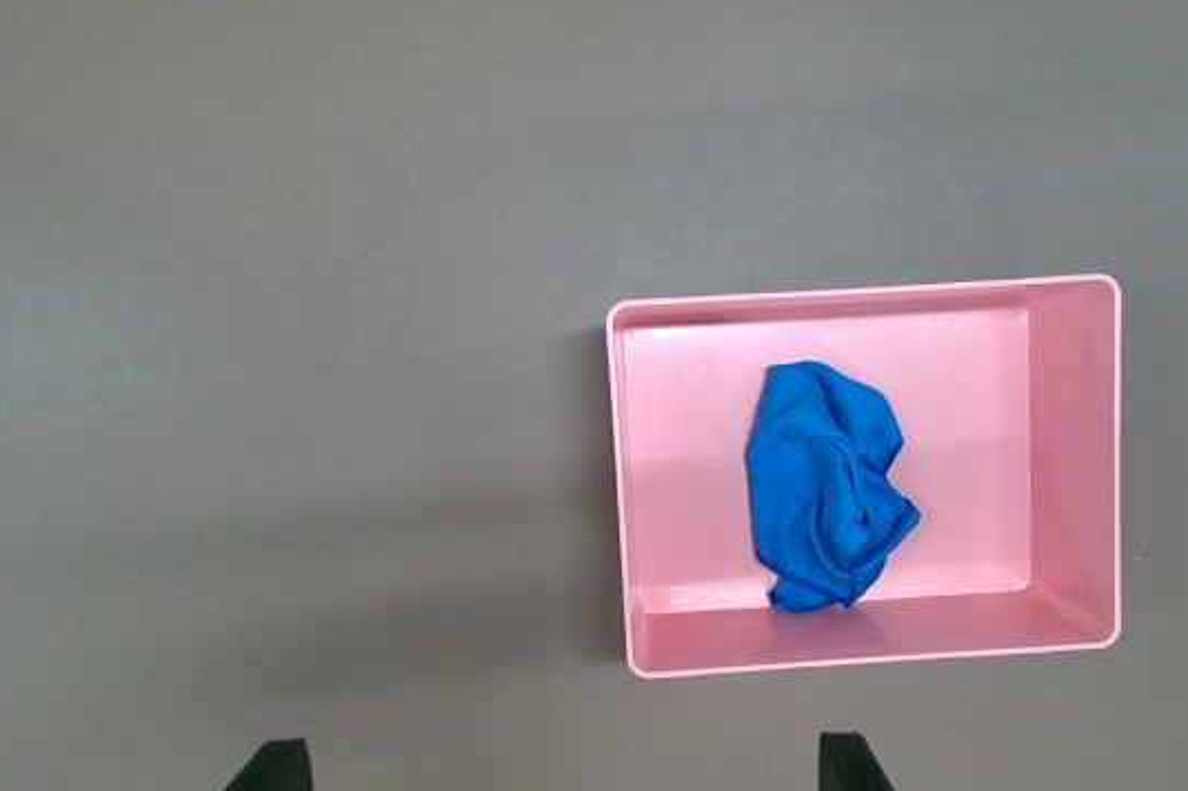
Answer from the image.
measured distance the pink bin at pixel [860, 656] to the blue cloth at pixel [829, 485] (inches) = 5
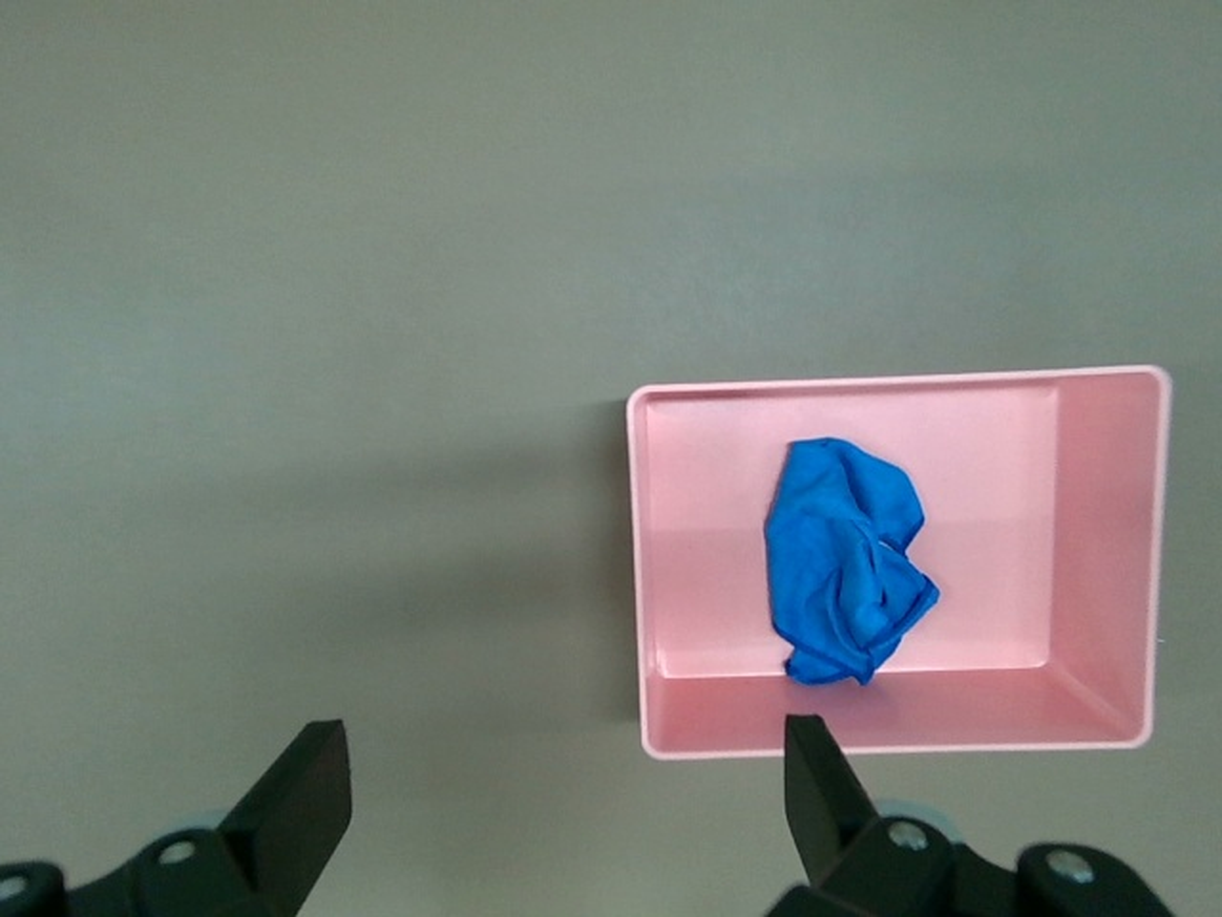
measured distance the table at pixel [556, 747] to the bin at pixel [900, 726] (inches) = 10
